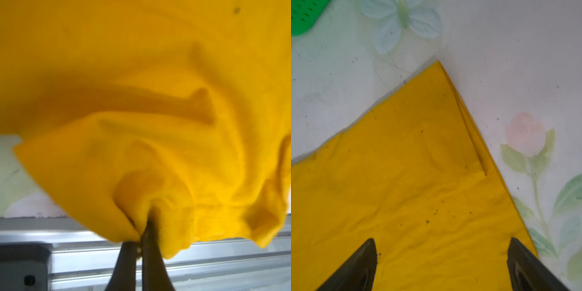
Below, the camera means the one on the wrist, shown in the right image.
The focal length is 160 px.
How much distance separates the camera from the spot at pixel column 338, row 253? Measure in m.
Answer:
0.239
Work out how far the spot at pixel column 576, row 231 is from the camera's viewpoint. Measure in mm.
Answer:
173
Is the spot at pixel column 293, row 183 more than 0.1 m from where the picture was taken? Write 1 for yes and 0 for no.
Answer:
1
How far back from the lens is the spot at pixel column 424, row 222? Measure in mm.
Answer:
208
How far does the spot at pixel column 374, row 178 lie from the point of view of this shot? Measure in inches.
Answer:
8.4
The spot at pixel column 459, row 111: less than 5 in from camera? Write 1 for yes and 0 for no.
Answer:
0
